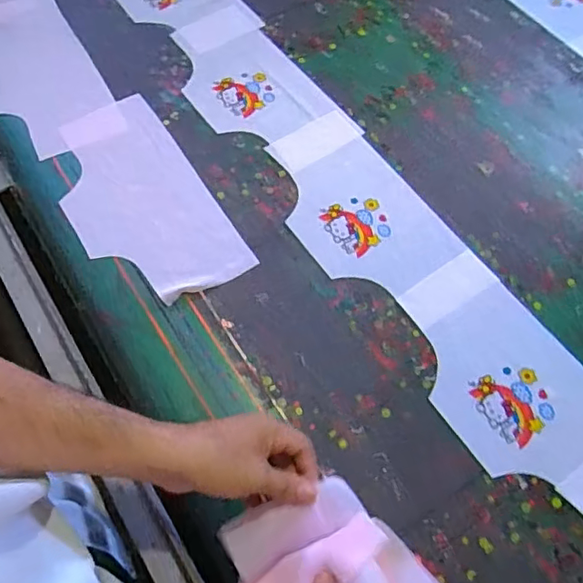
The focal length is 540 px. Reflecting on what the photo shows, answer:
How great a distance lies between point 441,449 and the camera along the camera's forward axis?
55.8cm

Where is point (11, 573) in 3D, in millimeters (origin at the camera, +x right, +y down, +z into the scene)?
(-173, 174, 336)

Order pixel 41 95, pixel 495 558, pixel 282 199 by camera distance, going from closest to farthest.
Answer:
pixel 495 558, pixel 282 199, pixel 41 95

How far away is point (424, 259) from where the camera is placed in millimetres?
658

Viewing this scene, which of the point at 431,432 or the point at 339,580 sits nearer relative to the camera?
the point at 339,580

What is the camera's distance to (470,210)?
0.696 m

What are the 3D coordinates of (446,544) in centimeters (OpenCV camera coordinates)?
(14.8, 24.2, 52.0)

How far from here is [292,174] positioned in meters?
0.710

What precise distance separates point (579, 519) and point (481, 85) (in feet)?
1.919

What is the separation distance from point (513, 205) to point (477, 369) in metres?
0.233

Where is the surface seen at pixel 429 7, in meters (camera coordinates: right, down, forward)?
(0.219, -0.452, 0.866)

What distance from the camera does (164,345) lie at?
1.984 feet

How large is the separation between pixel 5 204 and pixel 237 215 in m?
0.299

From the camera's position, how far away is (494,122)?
760mm

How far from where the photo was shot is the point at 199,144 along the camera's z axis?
0.741 meters

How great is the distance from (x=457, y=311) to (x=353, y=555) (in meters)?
0.308

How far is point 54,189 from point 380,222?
1.373ft

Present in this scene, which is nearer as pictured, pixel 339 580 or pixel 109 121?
pixel 339 580

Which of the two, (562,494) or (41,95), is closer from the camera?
(562,494)

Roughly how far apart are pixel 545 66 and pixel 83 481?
834mm

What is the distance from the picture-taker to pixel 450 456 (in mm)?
556

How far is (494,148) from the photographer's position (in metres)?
0.739

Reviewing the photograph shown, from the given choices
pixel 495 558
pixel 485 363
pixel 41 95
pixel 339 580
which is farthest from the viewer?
pixel 41 95
